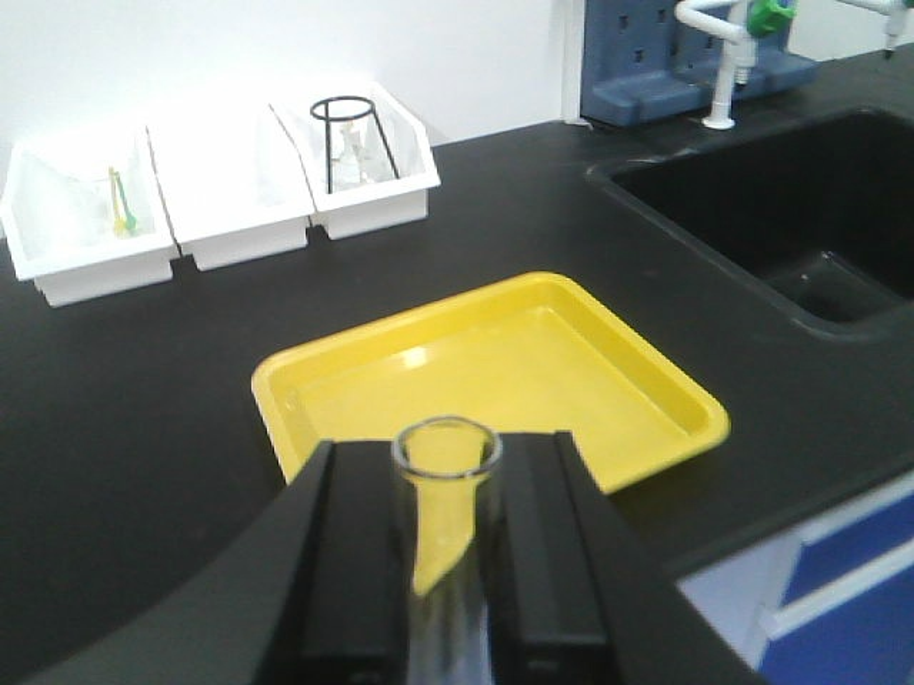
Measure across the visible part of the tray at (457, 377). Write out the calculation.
Physical span ≈ 38.0 cm
Opposite edges: (256, 370), (700, 386)
Apparent span = √((700 − 256)² + (386 − 370)²) = 444 px
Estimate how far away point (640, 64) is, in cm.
113.4
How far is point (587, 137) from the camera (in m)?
1.091
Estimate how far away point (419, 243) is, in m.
0.859
